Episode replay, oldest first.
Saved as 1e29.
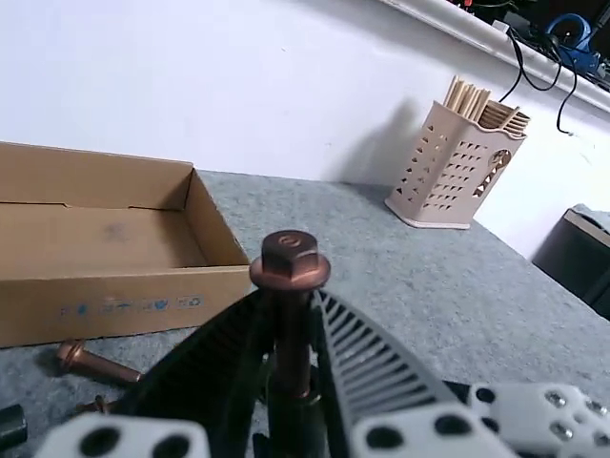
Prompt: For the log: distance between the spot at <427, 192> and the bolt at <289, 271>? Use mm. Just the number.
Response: 493

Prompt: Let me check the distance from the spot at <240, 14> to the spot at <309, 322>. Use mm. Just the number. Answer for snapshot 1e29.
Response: 400

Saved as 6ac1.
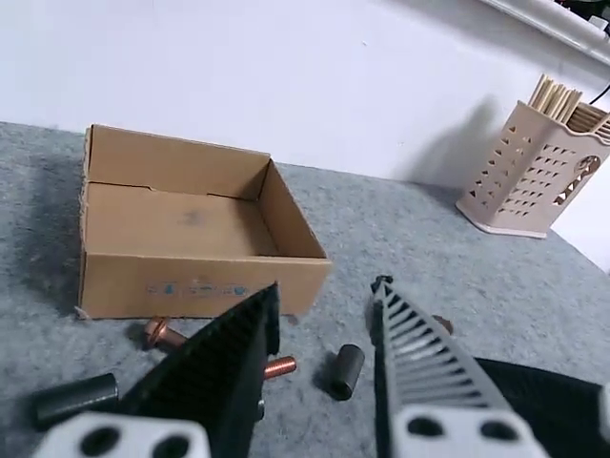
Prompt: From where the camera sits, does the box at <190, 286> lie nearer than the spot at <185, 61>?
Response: Yes

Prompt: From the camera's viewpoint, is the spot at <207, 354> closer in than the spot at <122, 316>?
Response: Yes

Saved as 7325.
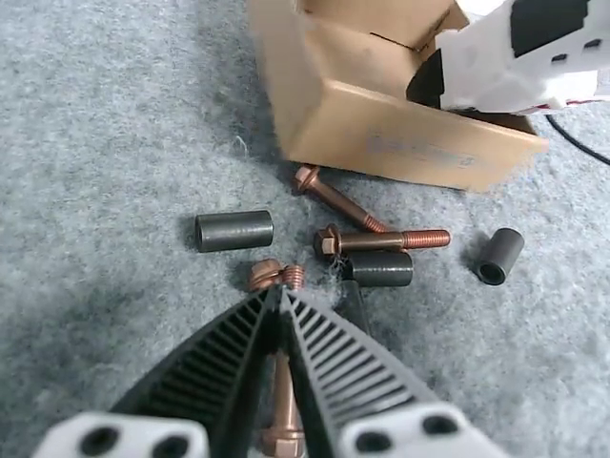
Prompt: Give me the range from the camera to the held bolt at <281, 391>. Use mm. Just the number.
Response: 167

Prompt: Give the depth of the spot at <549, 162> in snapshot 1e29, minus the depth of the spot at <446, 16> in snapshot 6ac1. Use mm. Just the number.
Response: 391

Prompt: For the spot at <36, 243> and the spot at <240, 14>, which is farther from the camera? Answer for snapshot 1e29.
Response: spot at <240, 14>

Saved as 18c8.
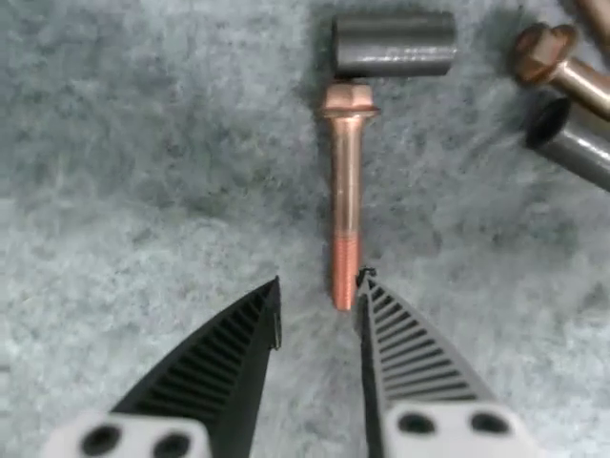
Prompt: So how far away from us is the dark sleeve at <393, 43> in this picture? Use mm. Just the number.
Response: 121

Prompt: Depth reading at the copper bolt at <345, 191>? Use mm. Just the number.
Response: 134

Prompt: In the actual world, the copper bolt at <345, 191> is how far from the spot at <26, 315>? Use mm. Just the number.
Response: 116

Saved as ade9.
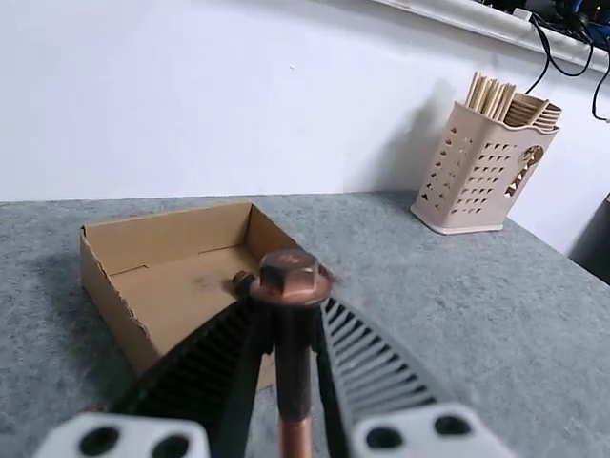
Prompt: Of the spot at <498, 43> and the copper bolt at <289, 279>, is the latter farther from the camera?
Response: No

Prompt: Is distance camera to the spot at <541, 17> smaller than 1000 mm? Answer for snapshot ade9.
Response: Yes

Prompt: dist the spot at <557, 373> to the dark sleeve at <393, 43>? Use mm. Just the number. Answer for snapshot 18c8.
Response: 134

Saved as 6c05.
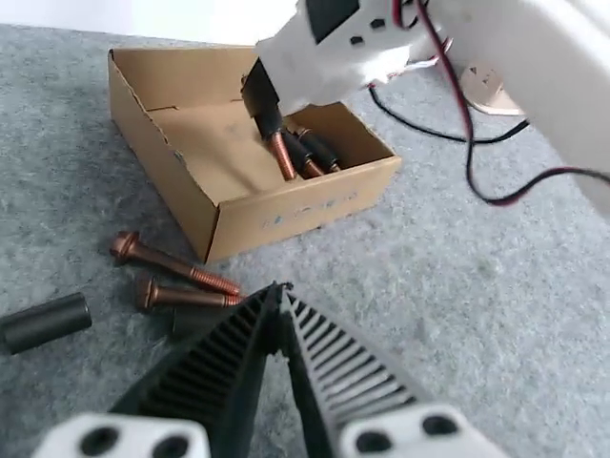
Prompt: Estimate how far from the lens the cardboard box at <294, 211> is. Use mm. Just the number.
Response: 276

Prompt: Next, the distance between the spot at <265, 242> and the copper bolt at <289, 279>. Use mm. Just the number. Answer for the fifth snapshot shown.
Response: 296

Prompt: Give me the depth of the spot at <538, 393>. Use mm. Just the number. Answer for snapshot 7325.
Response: 213

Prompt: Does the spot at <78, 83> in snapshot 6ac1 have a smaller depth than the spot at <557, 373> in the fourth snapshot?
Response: No

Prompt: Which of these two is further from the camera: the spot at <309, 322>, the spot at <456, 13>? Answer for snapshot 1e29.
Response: spot at <456, 13>

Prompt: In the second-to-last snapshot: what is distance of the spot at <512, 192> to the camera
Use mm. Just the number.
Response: 598

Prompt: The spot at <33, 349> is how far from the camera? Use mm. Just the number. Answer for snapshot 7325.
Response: 159

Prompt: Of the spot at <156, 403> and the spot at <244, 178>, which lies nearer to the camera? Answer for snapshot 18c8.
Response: spot at <156, 403>

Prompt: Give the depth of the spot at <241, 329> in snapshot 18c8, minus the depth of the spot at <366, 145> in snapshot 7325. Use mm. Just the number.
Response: -110

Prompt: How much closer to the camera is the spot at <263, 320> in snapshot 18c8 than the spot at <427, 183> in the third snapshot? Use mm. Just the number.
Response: 144

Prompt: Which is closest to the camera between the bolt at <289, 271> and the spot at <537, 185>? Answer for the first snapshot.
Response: bolt at <289, 271>

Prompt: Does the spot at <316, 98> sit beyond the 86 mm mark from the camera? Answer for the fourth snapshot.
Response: Yes

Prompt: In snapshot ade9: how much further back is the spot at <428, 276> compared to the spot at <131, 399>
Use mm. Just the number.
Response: 386

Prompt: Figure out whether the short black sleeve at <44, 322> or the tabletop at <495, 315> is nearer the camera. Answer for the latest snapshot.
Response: short black sleeve

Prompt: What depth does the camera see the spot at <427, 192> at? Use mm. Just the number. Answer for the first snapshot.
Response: 571

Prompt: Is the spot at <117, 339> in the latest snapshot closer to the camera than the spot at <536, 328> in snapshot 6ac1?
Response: Yes

